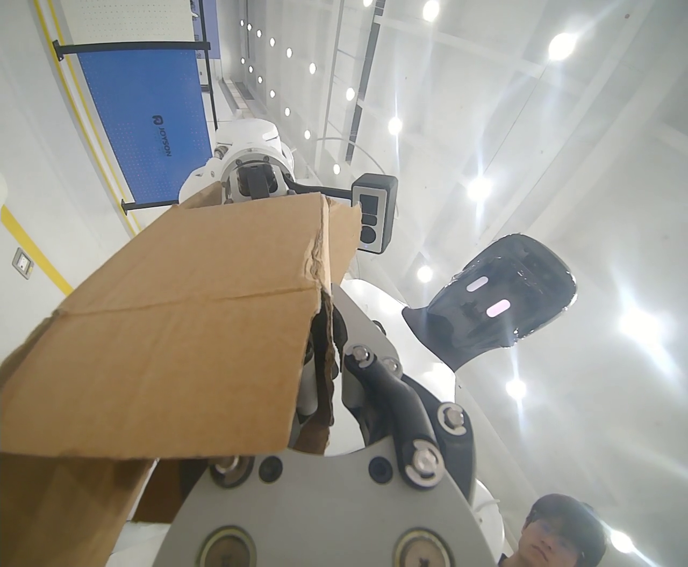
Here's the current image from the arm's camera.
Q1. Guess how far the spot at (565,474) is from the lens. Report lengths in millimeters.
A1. 2840 mm

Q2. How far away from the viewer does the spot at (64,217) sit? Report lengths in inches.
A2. 63 in

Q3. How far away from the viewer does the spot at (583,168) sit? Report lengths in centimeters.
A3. 248 cm

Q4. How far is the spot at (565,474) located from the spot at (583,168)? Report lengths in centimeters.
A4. 354 cm

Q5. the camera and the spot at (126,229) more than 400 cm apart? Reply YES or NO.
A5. NO

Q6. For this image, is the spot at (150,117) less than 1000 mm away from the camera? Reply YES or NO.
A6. NO

